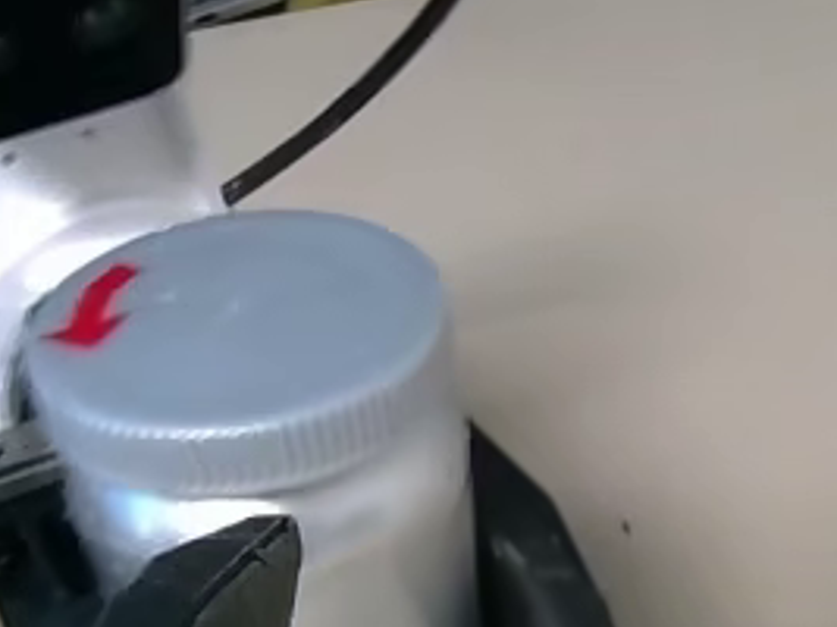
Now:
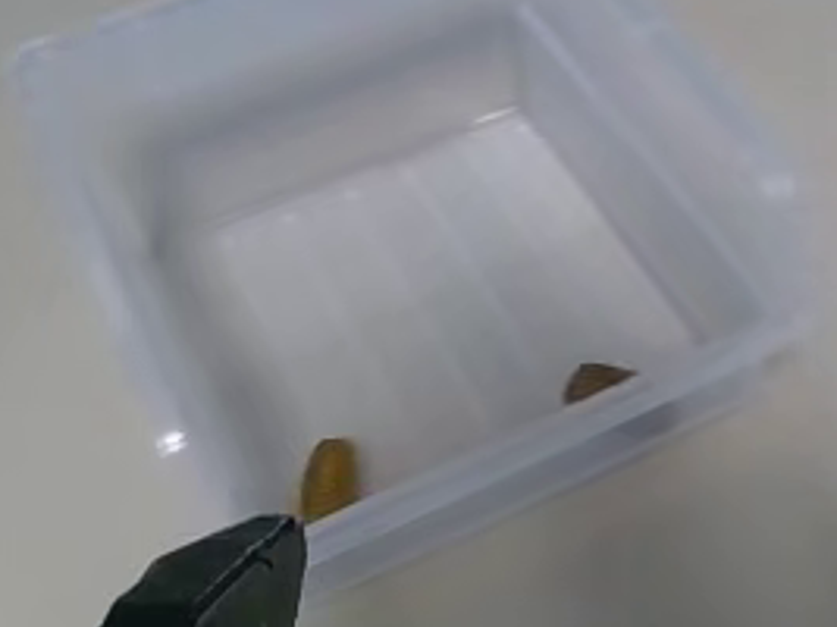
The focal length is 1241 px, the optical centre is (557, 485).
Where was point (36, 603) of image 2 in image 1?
out of view
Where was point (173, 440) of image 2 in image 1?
out of view
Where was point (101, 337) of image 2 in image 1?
out of view
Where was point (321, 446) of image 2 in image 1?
out of view
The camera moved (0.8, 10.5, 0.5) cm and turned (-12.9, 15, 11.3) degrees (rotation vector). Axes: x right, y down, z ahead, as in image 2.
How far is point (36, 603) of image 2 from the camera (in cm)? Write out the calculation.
Match in image 1: out of view, so can't triangulate
Depth by eye ≈ 20.7 cm
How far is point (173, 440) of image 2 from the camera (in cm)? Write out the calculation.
Match in image 1: out of view, so can't triangulate
Depth by eye ≈ 22.3 cm
